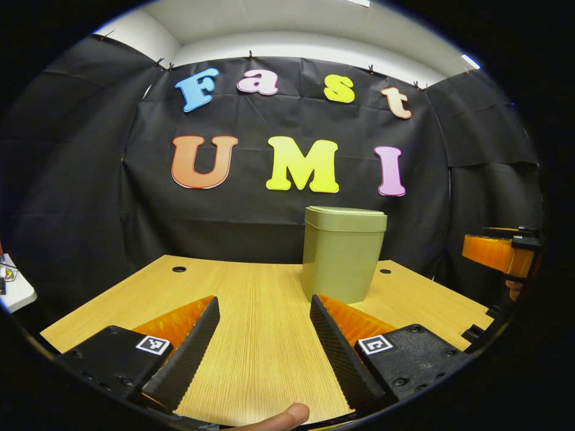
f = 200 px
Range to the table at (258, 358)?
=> Approximately 24.8 centimetres.
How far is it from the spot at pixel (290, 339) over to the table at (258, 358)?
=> They're about 8.9 centimetres apart.
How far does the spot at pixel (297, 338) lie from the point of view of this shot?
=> 32.0 centimetres from the camera.
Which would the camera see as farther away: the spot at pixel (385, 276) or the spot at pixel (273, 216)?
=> That's the spot at pixel (273, 216).
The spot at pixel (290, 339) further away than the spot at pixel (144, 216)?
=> Nope
